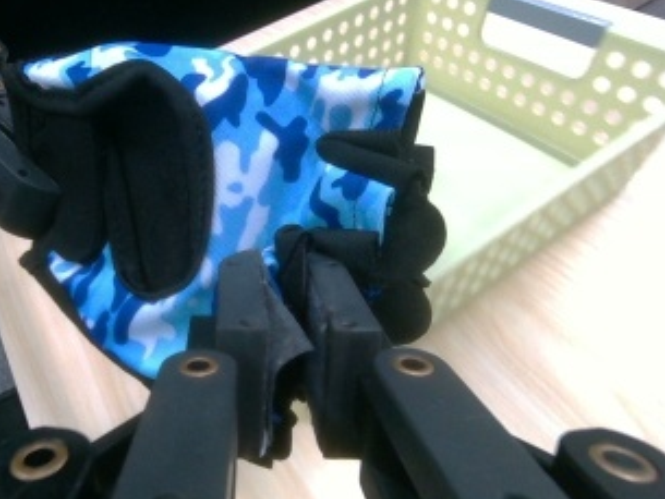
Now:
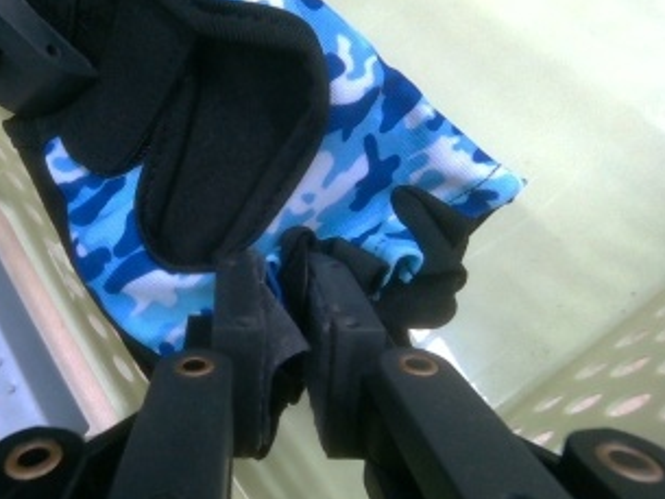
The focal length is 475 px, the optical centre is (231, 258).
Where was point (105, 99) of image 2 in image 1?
moved
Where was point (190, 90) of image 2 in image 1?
moved
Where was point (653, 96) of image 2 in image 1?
[493, 186]
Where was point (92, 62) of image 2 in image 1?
moved
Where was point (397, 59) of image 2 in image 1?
hidden
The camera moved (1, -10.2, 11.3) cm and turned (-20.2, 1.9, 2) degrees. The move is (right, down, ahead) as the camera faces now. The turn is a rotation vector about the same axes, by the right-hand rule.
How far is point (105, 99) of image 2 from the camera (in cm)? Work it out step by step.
In image 1: it moved, so can't triangulate
Estimated depth ≈ 9.6 cm
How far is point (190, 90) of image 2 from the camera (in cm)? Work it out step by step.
In image 1: it moved, so can't triangulate
Estimated depth ≈ 9.2 cm
